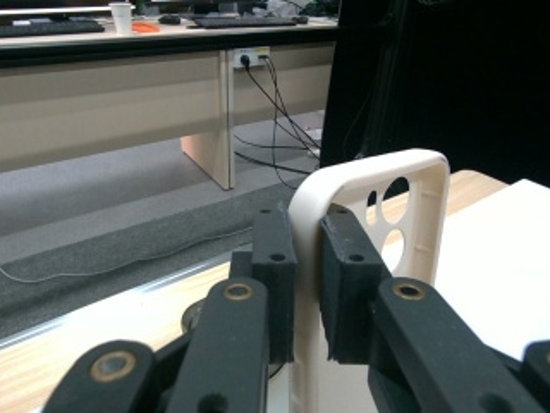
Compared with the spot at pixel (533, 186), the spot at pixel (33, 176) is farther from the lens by 133 cm.
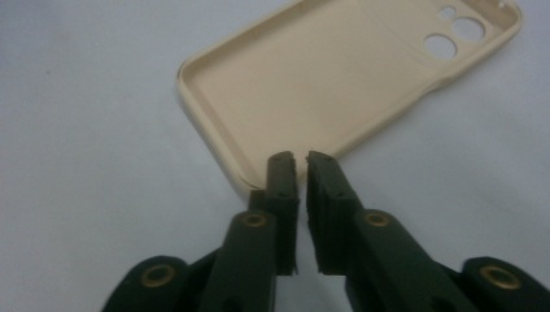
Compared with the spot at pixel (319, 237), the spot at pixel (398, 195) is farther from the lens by 4 cm.
